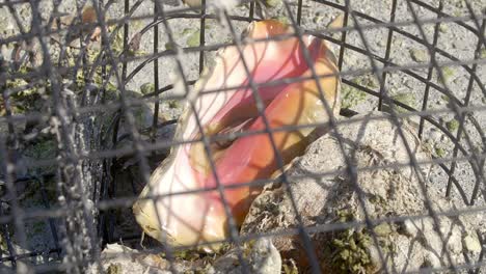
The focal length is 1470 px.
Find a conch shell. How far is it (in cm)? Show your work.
Position in the image: (245, 148)
Opposite edges: (158, 238), (312, 36)
Apparent span = sqrt((312 - 158)^2 + (238 - 36)^2) = 254 px
Physical span: about 18.5 cm
Depth = focal length * physical span / apparent span = 1470 * 18.5 / 254 = 107.1 cm
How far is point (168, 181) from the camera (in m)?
1.040
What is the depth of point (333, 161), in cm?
102.5
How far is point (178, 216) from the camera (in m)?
1.035
